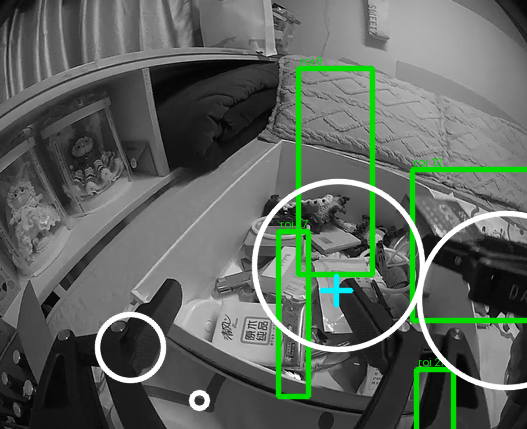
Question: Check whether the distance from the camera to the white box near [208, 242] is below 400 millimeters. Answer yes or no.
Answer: yes

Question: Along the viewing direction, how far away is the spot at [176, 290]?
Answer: around 97 millimeters

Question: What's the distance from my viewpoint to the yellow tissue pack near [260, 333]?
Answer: around 146 millimeters

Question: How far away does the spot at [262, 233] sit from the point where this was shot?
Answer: around 276 millimeters

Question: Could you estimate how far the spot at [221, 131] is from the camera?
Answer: around 471 millimeters

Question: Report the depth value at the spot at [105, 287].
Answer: around 244 millimeters

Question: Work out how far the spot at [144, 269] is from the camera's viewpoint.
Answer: around 277 millimeters

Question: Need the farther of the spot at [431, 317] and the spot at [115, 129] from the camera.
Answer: the spot at [115, 129]

